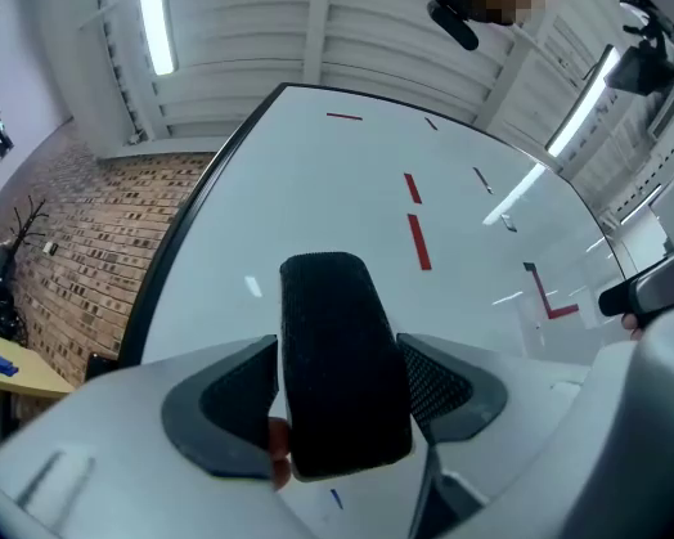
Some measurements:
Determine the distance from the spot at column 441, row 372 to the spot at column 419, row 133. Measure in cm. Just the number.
38.1

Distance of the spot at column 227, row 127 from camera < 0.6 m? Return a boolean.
false

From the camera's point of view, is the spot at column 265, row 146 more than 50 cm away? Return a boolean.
false

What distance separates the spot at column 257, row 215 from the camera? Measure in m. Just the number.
0.155

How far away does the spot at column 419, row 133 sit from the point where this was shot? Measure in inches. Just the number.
11.5

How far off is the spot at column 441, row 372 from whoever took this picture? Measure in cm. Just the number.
9.1

